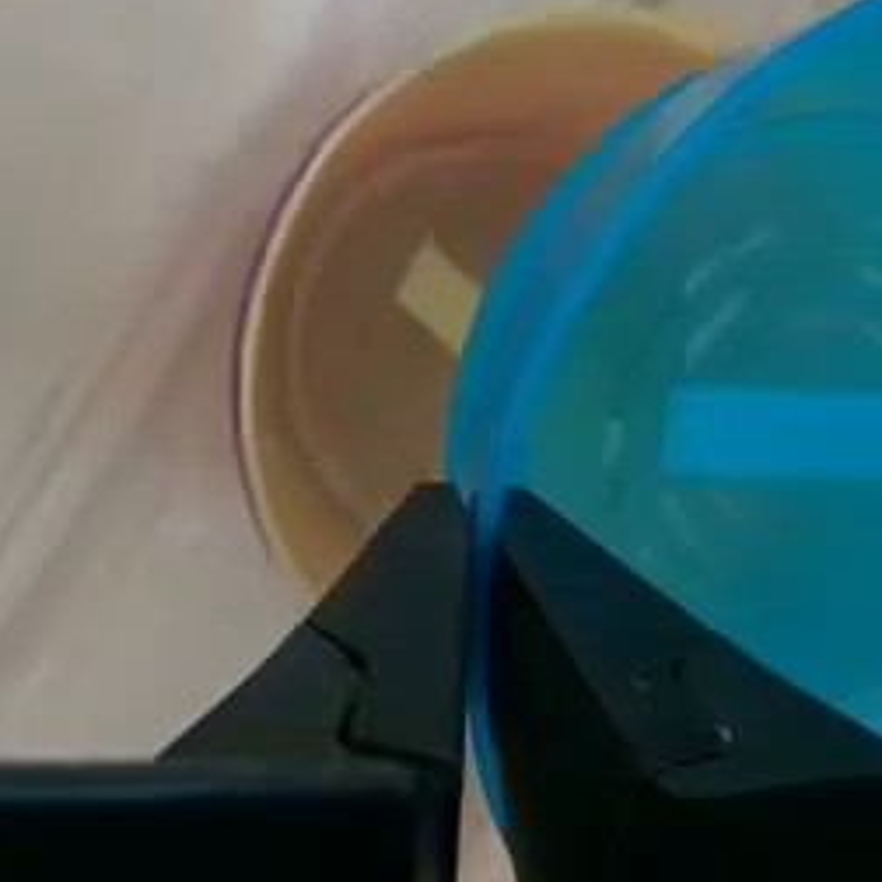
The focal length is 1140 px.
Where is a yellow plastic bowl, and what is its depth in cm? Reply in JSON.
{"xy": [379, 302], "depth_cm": 22.1}
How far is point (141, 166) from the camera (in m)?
0.208
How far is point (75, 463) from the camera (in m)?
0.210
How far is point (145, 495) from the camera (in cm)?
21.5
